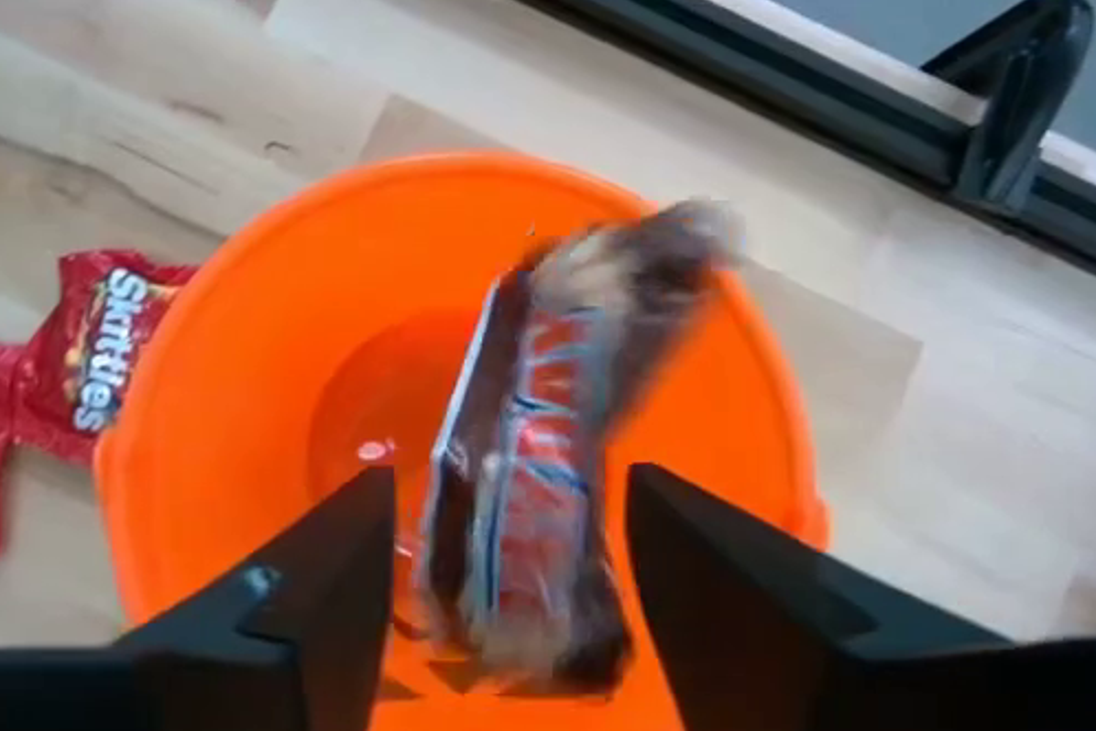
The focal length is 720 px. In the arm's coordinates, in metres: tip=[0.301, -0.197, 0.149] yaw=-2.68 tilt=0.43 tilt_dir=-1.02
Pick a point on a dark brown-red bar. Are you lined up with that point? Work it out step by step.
Dark brown-red bar: pixel (531, 454)
Going straight down, the gripper lands at: (530, 500)
Offset right in the picture: about 0.000 m
Offset up in the picture: about 0.007 m
Picture right, in the arm's axes = (cos(yaw), sin(yaw)) = (cos(-2.68), sin(-2.68)) = (-0.895, -0.445)
Picture up, in the arm's axes = (-sin(yaw), cos(yaw)) = (0.445, -0.895)
Move = offset right * picture right + offset up * picture up = 0.000 * (-0.895, -0.445) + 0.007 * (0.445, -0.895) = (0.003, -0.006) m
New position = tip + move = (0.301, -0.197) + (0.003, -0.006) = (0.304, -0.203) m
Length of the move = sqrt(0.003^2 + (-0.006)^2) = 0.007 m
Lined up (within 0.02 m)? 0.007 < 0.02, so yes
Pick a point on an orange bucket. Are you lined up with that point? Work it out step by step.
Orange bucket: pixel (201, 430)
Going straight down, the gripper lands at: (530, 500)
Offset right in the picture: about -0.074 m
Offset up in the picture: about 0.010 m
Picture right, in the arm's axes = (cos(yaw), sin(yaw)) = (cos(-2.68), sin(-2.68)) = (-0.895, -0.445)
Picture up, in the arm's axes = (-sin(yaw), cos(yaw)) = (0.445, -0.895)
Move = offset right * picture right + offset up * picture up = -0.074 * (-0.895, -0.445) + 0.010 * (0.445, -0.895) = (0.071, 0.024) m
New position = tip + move = (0.301, -0.197) + (0.071, 0.024) = (0.372, -0.173) m
Length of the move = sqrt(0.071^2 + 0.024^2) = 0.075 m
Lined up (within 0.02 m)? 0.075 >= 0.02, so no
